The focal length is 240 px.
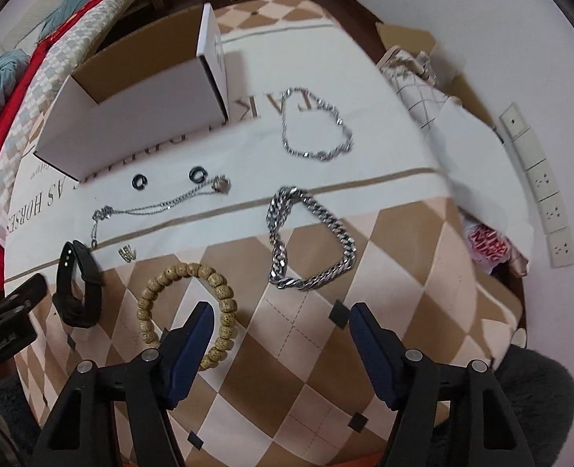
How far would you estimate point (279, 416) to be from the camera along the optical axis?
0.130 metres

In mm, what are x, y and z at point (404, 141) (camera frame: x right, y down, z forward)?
(97, -76, 174)

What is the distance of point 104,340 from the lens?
0.146m

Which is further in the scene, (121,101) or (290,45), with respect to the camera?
(290,45)

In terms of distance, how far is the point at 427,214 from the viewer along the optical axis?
156mm

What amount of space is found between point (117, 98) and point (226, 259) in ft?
0.470

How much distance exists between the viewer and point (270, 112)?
185 millimetres

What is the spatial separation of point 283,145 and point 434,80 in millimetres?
753

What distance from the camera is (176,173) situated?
0.176 metres

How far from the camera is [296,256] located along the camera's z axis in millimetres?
156

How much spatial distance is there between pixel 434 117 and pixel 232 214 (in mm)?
567

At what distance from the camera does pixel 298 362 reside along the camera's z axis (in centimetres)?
14.0

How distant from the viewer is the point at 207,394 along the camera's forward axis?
135 mm

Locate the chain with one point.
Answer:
(309, 238)

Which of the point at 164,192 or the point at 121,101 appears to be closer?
the point at 121,101

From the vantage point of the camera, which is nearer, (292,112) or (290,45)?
(292,112)

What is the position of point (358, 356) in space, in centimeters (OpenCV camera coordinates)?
(4.7, 8.0, 13.9)

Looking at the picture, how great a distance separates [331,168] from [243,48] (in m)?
0.186
